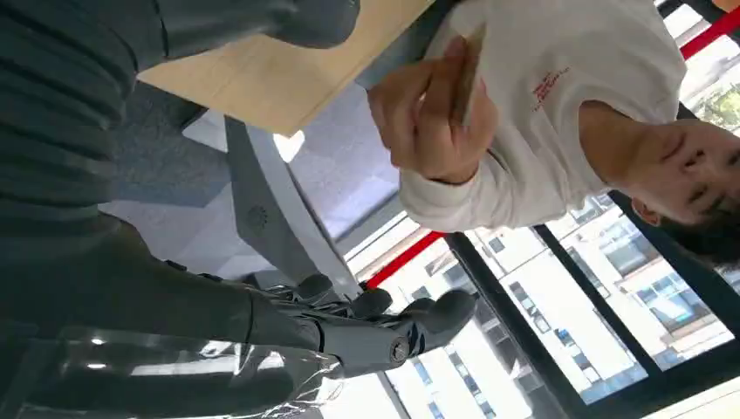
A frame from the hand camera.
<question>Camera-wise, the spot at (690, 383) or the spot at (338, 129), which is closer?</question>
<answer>The spot at (338, 129).</answer>
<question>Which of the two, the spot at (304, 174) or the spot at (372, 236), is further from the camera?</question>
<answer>The spot at (372, 236).</answer>
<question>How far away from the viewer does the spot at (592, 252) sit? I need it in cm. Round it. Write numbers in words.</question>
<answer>Two hundred ninety-nine centimetres.</answer>
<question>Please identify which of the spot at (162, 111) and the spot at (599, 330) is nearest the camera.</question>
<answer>The spot at (162, 111).</answer>
